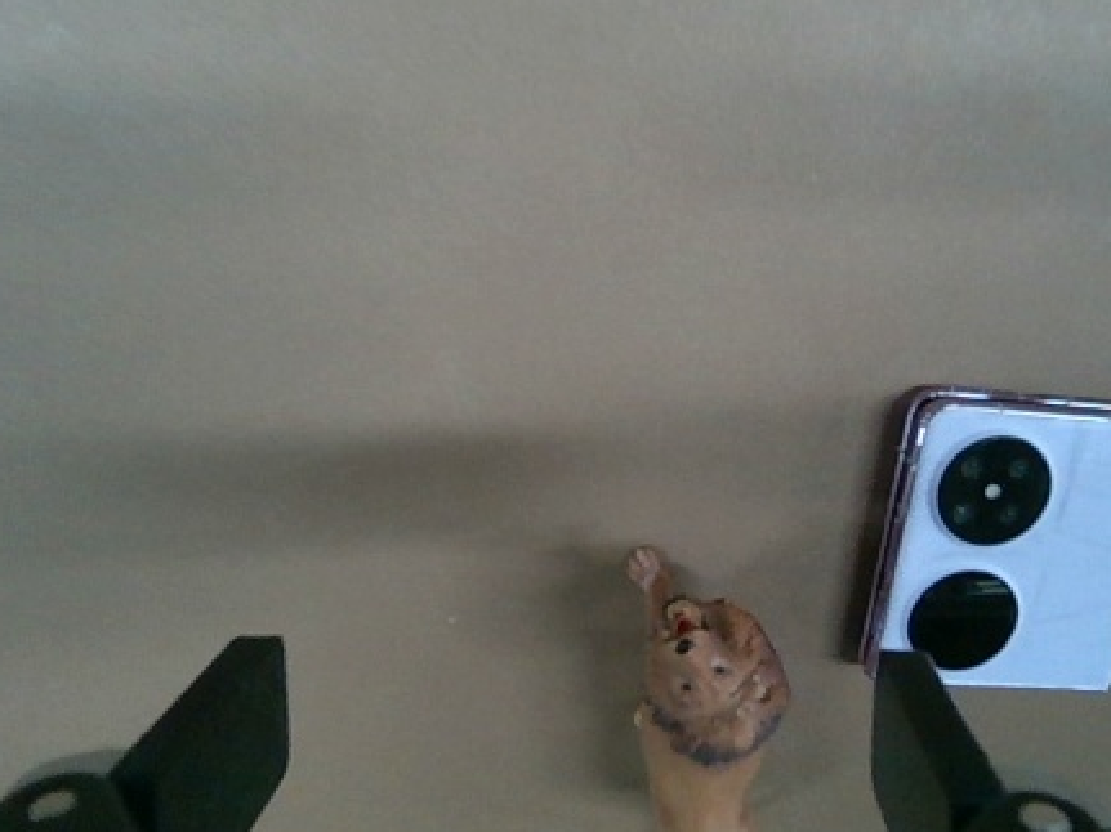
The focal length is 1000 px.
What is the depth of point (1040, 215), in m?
0.260
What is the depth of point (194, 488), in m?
0.260
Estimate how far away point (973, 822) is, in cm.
10.9
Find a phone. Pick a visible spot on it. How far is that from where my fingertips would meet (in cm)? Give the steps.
Where the fingertips would meet: at (582, 707), depth ~ 16.4 cm
Phone: at (1024, 498), depth ~ 26.4 cm
Ahead = object depth - fingertip depth = 26.4 - 16.4 = 10.0 cm
Right of the fingertips ~ 11.1 cm
Down from the fingertips ~ -1.8 cm
Distance = sqrt(ahead**2 + right**2 + down**2) = sqrt(10.0**2 + 11.1**2 + (-1.8)**2) = 15.0 cm
